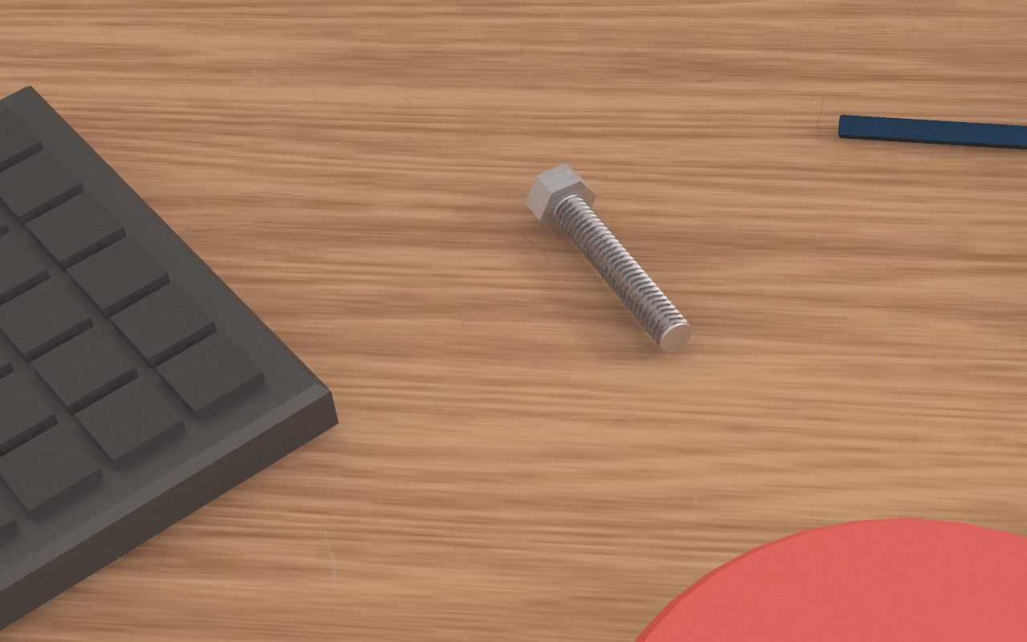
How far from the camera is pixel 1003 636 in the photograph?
0.28 meters

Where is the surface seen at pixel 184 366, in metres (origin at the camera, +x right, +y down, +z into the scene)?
(-0.067, 0.009, 0.450)

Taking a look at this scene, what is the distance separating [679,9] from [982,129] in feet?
0.28

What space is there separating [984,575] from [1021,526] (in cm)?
13.6

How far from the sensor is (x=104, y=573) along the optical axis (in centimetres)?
43.7

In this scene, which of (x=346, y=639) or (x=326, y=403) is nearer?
(x=346, y=639)

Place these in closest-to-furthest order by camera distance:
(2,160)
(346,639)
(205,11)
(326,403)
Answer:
(346,639)
(326,403)
(2,160)
(205,11)

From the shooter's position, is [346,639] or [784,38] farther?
[784,38]

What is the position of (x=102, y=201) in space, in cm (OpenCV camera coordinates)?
(-9.1, -2.7, 49.1)

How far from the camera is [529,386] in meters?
0.46

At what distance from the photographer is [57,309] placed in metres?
0.47

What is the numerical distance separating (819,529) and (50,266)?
0.759 feet

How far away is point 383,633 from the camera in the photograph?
1.378 feet

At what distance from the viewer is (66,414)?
44.8 centimetres

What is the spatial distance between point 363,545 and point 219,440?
0.117 feet

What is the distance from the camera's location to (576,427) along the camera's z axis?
1.479ft

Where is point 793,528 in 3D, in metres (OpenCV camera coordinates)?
(0.054, 0.040, 0.428)

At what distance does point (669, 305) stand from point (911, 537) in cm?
16.7

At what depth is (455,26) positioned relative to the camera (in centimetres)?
54.4

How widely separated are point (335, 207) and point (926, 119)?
13.6 cm

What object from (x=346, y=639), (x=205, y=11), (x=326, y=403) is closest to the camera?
(x=346, y=639)

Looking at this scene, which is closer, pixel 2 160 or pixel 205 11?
pixel 2 160

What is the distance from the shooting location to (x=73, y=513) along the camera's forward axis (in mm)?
430
